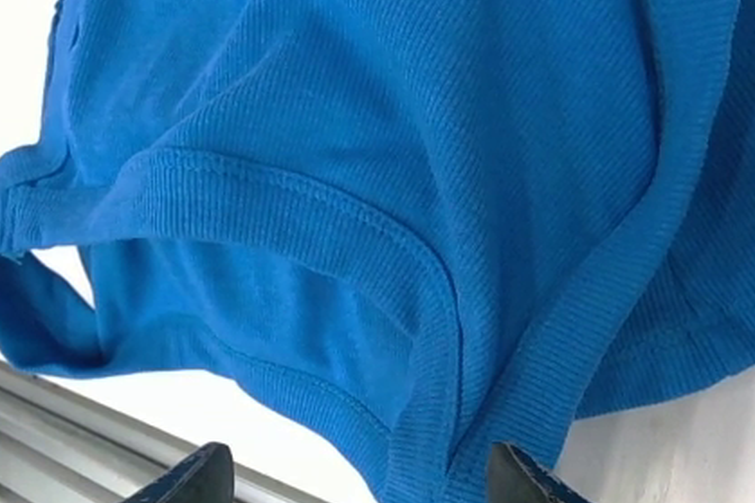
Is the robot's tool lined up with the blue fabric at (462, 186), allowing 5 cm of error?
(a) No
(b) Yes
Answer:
b
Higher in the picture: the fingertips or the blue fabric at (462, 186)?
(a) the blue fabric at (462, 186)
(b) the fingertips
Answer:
a
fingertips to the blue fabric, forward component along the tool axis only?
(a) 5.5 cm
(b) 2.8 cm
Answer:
a
